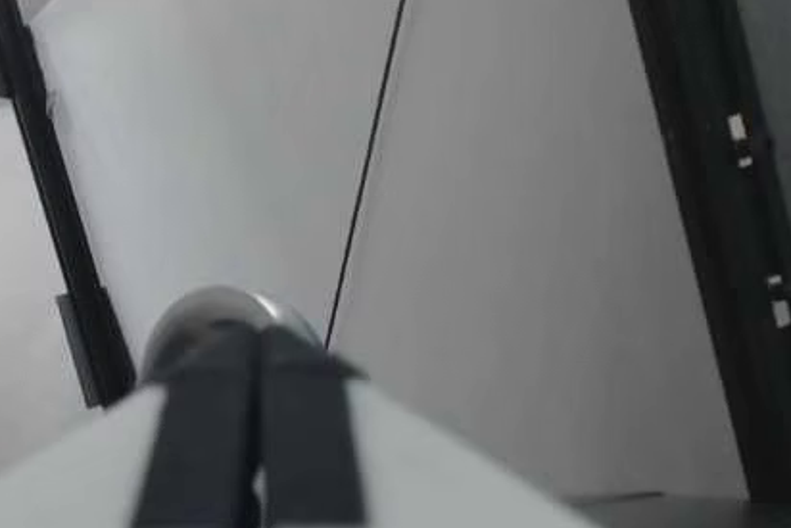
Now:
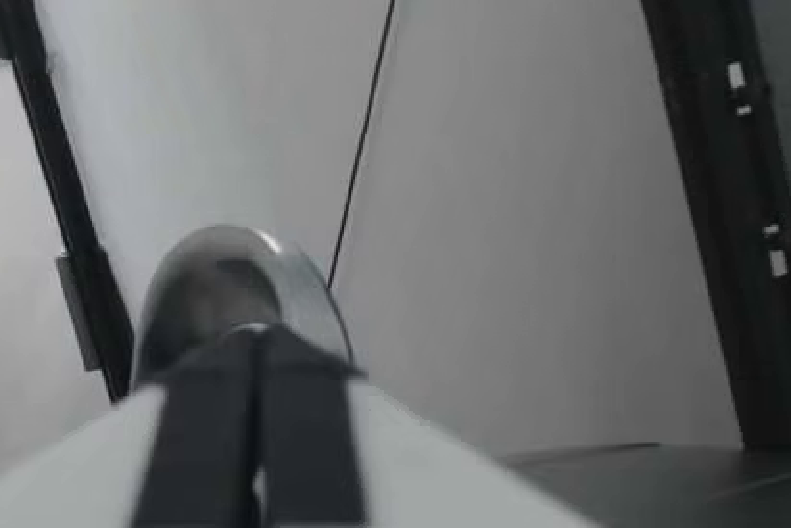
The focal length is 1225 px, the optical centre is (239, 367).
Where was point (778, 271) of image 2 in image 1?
[781, 321]
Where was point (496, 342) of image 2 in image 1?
[498, 386]
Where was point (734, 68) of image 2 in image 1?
[735, 119]
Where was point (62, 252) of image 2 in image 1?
[63, 289]
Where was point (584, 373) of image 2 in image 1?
[587, 418]
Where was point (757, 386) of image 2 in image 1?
[761, 436]
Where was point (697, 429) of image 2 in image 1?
[702, 478]
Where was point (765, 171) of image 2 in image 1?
[767, 222]
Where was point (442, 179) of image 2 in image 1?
[443, 223]
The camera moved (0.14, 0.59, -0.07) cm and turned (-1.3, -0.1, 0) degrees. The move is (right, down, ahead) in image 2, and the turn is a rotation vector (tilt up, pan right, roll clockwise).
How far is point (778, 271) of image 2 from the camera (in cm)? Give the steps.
Match in image 1: (781, 321)
Lens distortion: small
Without the rotation = (781, 321) rotated by (1.3, 0.1, 0) degrees = (784, 293)
Shift in y = 293 - 271 = 22 px
Pixels from centre = 293 - 367 = -74 px
Depth = (focal length * move down - pixels from centre * move ahead) / shift = (1225 * 0.59 - (-74) * (-0.07)) / 22 = (722.75 - 5.18) / 22 = 717.57 / 22 = 32.6 cm
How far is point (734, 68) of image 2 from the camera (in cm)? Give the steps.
Match in image 1: (735, 119)
Lens distortion: small
Without the rotation = (735, 119) rotated by (1.3, 0.1, 0) degrees = (740, 90)
Shift in y = 90 - 68 = 22 px
Pixels from centre = 90 - 367 = -277 px
Depth = (focal length * move down - pixels from centre * move ahead) / shift = (1225 * 0.59 - (-277) * (-0.07)) / 22 = (722.75 - 19.39) / 22 = 703.36 / 22 = 32.0 cm
